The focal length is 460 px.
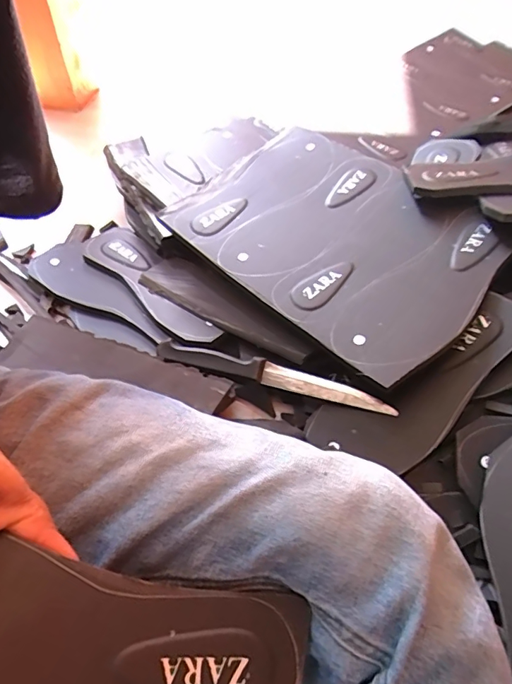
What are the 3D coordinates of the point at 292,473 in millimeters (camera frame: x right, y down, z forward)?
(21, 74, 260)

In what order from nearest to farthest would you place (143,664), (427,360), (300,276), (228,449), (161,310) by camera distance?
1. (143,664)
2. (228,449)
3. (427,360)
4. (300,276)
5. (161,310)

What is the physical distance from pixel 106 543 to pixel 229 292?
0.34 metres

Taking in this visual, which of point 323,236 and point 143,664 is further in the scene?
point 323,236

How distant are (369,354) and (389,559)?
21.5 centimetres

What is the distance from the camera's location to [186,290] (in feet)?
1.83

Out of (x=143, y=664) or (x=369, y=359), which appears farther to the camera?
(x=369, y=359)

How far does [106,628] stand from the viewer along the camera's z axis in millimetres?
226

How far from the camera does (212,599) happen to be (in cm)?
24.5

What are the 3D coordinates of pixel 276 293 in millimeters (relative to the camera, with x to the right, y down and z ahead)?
(21, -51, 479)

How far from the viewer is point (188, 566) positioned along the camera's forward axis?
26.1 centimetres

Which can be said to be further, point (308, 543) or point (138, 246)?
point (138, 246)

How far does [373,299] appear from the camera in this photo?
0.46 metres

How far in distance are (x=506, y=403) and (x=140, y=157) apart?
1.928 ft

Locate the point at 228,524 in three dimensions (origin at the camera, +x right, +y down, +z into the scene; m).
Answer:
(-0.015, 0.102, 0.256)

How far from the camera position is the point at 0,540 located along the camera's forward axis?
0.23 metres

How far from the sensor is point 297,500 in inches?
9.88

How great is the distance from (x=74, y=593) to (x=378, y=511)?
0.534 ft

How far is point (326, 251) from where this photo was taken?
50.8 cm

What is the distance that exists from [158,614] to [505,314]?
1.300 feet

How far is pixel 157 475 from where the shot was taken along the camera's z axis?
0.28 metres

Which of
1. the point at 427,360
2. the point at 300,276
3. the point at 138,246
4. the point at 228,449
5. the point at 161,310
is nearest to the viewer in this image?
the point at 228,449

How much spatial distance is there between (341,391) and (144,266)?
12.13 inches
